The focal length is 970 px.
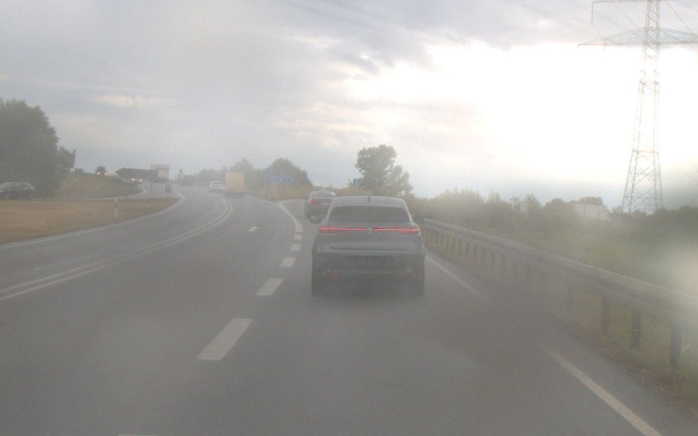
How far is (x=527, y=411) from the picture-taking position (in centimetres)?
702

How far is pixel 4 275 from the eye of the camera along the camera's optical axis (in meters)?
18.2

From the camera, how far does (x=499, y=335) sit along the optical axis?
11008 mm

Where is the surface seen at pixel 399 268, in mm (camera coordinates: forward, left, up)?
(13729, -723, -681)

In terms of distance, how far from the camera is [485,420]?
22.2 feet

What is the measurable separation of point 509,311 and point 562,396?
5.71 m

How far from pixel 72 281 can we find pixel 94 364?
899 centimetres

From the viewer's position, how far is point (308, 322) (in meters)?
13.7

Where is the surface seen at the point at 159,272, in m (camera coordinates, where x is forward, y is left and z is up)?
(19.55, 3.77, -1.03)

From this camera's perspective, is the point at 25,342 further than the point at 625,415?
Yes

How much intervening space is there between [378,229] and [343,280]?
859 millimetres

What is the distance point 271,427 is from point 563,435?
6.44 ft

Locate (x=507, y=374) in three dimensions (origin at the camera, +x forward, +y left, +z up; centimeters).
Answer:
(861, -142, -133)

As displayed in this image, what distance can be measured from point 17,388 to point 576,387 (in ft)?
14.8

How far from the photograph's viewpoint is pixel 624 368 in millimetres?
8759

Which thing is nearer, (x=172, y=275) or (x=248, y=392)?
(x=248, y=392)

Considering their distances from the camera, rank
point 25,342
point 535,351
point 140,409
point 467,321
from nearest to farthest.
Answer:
point 140,409, point 535,351, point 25,342, point 467,321

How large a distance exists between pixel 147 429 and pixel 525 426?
2.57 meters

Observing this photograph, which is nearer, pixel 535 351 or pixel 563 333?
pixel 535 351

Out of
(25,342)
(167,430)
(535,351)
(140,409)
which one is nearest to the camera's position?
(167,430)

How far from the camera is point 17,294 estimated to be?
15.2 metres

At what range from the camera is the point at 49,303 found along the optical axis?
46.8 feet

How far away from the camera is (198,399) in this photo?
7487mm
